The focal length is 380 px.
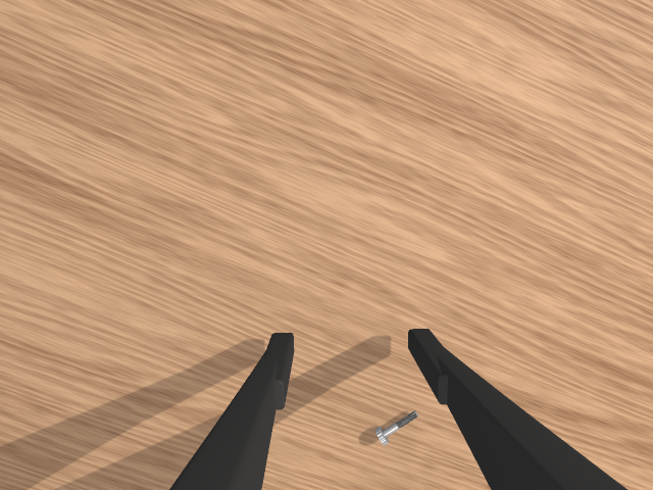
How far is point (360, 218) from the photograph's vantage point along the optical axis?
0.149 m

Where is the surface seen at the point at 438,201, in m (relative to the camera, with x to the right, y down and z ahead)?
(0.044, -0.017, 0.149)

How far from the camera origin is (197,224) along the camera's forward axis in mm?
148

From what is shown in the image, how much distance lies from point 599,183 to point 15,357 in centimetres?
24.5

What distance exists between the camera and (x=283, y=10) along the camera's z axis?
0.138 meters

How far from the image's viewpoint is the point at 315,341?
6.14 inches

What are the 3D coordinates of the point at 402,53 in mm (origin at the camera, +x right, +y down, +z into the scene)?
(28, -72, 141)

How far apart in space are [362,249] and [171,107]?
9.0cm

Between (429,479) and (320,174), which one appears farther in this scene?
(429,479)

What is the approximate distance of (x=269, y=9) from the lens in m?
0.138

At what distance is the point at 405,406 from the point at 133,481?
121 millimetres

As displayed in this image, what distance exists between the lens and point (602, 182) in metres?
0.150

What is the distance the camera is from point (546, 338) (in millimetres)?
159

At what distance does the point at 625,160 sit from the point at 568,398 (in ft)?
0.334

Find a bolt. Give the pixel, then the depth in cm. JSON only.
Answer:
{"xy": [394, 428], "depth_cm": 15.7}

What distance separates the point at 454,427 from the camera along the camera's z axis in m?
0.163
